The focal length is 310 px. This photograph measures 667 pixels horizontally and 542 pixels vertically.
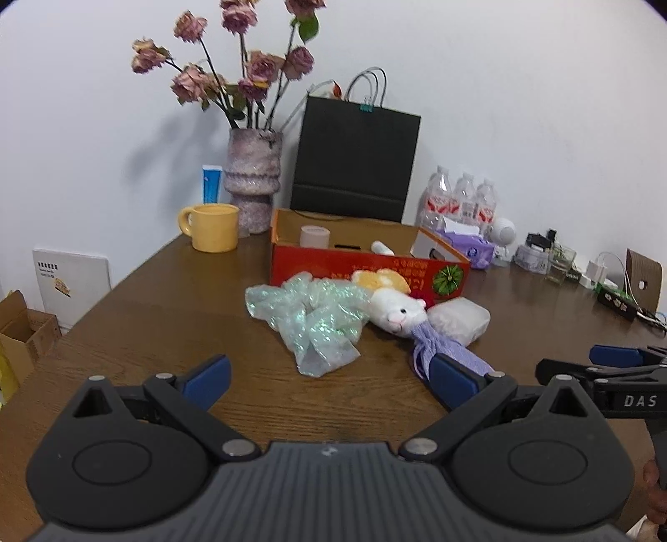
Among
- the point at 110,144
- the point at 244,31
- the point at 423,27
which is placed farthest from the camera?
the point at 110,144

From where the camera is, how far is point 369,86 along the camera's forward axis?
674mm

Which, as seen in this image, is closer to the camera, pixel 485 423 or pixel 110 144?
pixel 485 423

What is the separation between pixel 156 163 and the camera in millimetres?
721

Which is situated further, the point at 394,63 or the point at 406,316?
the point at 394,63

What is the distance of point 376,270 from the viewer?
470mm

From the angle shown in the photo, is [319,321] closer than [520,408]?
No

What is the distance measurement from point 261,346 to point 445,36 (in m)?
0.875

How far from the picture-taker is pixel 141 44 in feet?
1.284

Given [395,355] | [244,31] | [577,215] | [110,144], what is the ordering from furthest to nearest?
[577,215] > [110,144] > [244,31] > [395,355]

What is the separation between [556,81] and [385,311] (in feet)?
3.212

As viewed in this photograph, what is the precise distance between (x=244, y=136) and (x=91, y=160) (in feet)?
1.837

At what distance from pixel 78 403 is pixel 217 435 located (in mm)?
48

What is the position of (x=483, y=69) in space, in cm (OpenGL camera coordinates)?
(42.6, 59.0, -64.8)

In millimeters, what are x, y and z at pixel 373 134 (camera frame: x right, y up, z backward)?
(92, 316, -619)

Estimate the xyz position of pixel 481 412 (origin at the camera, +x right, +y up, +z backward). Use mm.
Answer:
(40, -35, -71)

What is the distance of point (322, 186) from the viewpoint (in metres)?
0.658

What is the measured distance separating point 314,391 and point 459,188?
70.3 centimetres

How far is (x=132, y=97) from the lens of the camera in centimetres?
63.4

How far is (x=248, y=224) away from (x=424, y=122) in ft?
1.701

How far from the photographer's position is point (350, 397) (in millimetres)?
279

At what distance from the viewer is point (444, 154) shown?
29.62 inches

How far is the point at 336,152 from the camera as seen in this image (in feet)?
2.070
